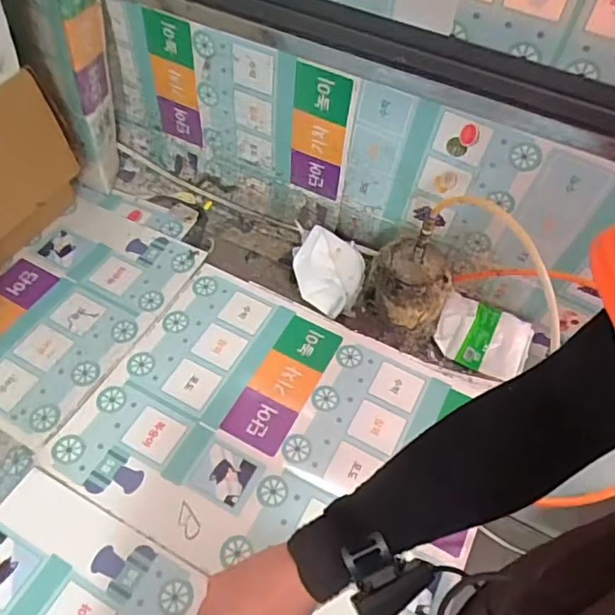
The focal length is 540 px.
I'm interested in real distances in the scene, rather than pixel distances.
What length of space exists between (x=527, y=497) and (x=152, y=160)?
860mm

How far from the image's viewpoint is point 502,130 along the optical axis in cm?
68.3

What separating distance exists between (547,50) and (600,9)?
6.3 cm

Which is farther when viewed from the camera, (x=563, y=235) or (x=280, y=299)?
(x=280, y=299)

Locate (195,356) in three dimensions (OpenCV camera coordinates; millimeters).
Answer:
(-165, 72, 798)

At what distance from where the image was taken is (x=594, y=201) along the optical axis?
696 mm

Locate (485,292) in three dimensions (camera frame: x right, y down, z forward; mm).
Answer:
(293, -25, 892)

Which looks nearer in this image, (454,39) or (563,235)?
(454,39)

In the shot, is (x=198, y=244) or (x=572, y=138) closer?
(x=572, y=138)

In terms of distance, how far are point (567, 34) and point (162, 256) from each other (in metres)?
0.643

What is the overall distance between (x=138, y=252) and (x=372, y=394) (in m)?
0.456

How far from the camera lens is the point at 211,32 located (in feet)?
2.520

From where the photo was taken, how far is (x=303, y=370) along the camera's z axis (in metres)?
0.799

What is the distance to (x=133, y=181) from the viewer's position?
3.346 ft

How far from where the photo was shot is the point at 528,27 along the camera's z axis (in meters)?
0.592

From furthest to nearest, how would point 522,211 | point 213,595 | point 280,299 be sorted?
point 280,299
point 522,211
point 213,595

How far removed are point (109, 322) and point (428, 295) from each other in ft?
1.573

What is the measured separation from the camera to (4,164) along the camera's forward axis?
0.792 metres

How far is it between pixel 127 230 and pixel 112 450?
398 millimetres

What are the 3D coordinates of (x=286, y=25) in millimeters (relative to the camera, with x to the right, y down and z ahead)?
(-27, -369, 711)

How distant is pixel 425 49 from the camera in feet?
2.153

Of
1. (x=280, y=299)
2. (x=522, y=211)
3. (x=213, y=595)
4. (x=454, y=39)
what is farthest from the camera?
(x=280, y=299)

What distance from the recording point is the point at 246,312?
0.848 m
